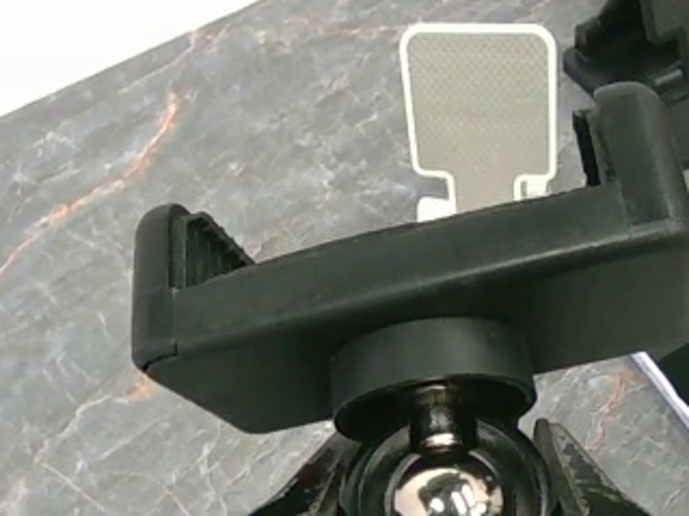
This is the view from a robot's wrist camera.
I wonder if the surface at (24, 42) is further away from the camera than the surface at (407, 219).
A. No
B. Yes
B.
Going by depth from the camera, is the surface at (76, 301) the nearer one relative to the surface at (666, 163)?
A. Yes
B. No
B.
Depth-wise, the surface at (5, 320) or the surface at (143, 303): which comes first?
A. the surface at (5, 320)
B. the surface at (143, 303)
B.
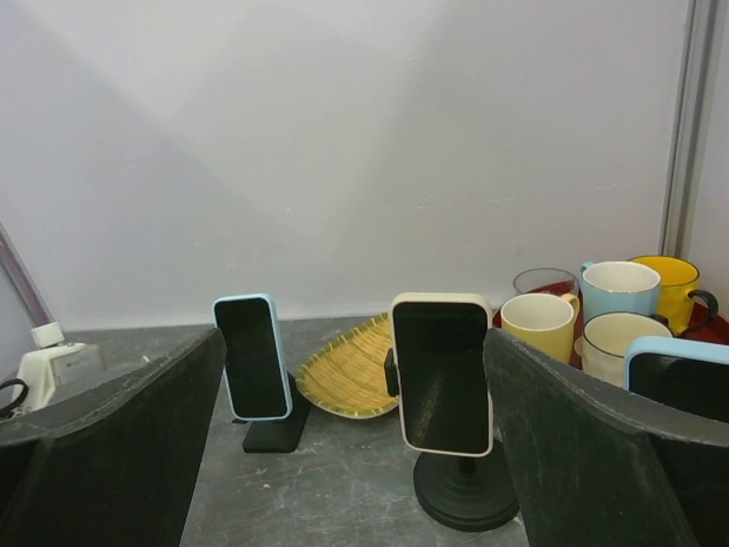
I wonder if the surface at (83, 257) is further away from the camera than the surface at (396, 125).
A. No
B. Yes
B.
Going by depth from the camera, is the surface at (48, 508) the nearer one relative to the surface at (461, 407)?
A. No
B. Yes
B.
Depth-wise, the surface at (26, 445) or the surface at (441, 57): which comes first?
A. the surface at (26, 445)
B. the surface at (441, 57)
A.
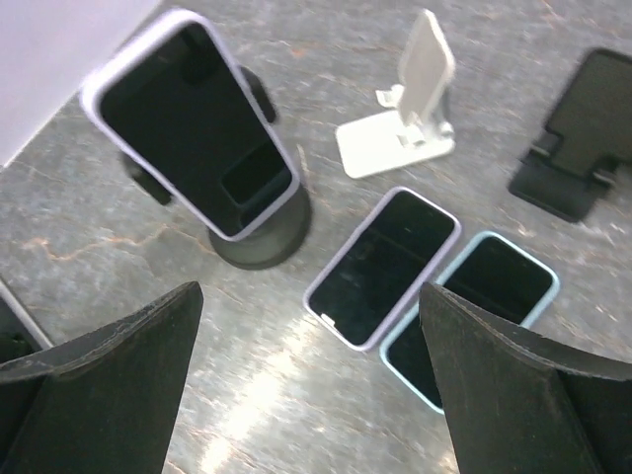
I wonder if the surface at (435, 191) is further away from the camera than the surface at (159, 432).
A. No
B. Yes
B.
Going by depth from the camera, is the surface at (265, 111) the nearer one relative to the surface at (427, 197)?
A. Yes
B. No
A.
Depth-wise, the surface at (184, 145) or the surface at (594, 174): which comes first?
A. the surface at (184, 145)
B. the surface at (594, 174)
A.
